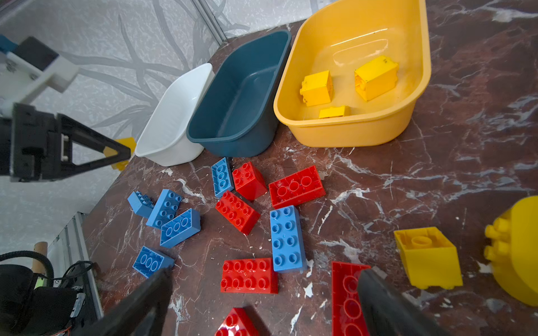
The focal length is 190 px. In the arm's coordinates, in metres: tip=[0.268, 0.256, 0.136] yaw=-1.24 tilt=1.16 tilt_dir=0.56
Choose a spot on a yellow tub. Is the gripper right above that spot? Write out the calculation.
Yellow tub: at (349, 133)
Going straight down, the gripper lands at: (321, 297)
Error right in the picture ≈ 0.068 m
Error up in the picture ≈ 0.140 m
Picture right, in the arm's axes = (cos(yaw), sin(yaw)) = (cos(-1.24), sin(-1.24)) = (0.325, -0.946)
Picture up, in the arm's axes = (-sin(yaw), cos(yaw)) = (0.946, 0.325)
Move = error right · picture right + error up · picture up = 0.068 · (0.325, -0.946) + 0.140 · (0.946, 0.325) = (0.155, -0.019) m
New position = tip + move = (0.268, 0.256) + (0.155, -0.019) = (0.423, 0.237) m
Length of the move = √(0.155² + (-0.019)²) = 0.156 m
Lined up (within 0.02 m)? 0.156 ≥ 0.02, so no
